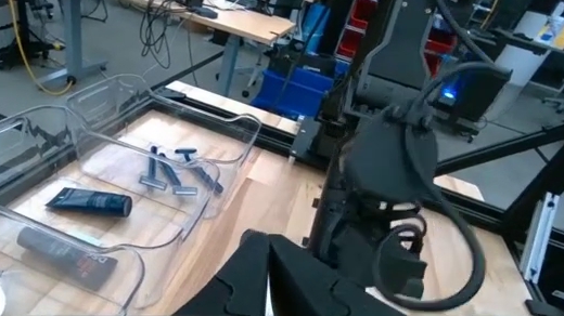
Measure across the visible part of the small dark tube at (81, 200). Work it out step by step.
Real size ≈ 10.4 cm
Endpoints: (54, 197), (132, 207)
Size in pixels = √((132 − 54)² + (207 − 197)²) = 79 px
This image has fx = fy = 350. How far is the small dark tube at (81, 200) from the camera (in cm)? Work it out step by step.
Distance = focal length × real size ÷ size in pixels = 350 × 10.4 ÷ 79 = 46.1 cm
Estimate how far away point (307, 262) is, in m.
0.08
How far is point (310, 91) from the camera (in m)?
2.45
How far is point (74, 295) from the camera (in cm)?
36.2
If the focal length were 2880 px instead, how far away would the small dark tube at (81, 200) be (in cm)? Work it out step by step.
Distance = focal length × real size ÷ size in pixels = 2880 × 10.4 ÷ 79 = 379.1 cm
